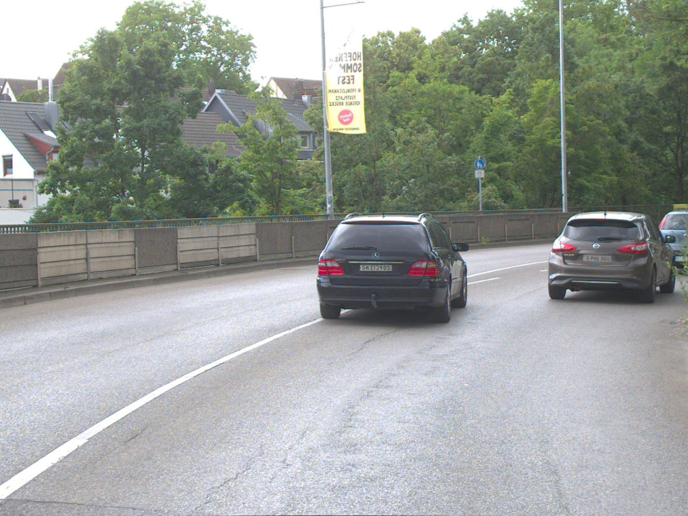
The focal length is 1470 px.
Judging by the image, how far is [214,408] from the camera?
1179cm

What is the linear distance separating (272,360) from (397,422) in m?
4.08

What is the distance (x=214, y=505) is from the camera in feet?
26.4

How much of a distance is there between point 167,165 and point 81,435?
35.0 m

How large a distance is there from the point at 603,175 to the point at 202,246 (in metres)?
40.1

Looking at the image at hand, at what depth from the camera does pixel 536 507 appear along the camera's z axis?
26.7ft

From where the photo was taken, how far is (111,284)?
25213mm

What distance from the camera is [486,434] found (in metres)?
10.8

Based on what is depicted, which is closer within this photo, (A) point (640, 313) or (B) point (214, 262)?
(A) point (640, 313)

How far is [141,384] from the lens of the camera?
43.4 feet

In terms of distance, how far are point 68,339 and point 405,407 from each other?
20.4 ft

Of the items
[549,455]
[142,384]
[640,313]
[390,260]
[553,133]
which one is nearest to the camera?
[549,455]

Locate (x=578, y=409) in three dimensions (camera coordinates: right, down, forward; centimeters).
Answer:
(194, 125, 1223)

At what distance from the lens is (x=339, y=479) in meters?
8.98

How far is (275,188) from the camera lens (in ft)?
173

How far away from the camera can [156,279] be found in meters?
27.1

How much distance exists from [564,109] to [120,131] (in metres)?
29.7

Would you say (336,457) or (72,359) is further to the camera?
(72,359)

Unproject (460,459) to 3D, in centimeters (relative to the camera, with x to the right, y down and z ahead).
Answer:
(76, 131, 966)

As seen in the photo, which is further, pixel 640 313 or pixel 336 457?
pixel 640 313

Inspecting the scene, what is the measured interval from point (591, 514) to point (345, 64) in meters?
34.5

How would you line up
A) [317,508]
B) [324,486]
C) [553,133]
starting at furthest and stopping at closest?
[553,133]
[324,486]
[317,508]

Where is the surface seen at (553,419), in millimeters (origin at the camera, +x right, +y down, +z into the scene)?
(1645, 1267, 11633)
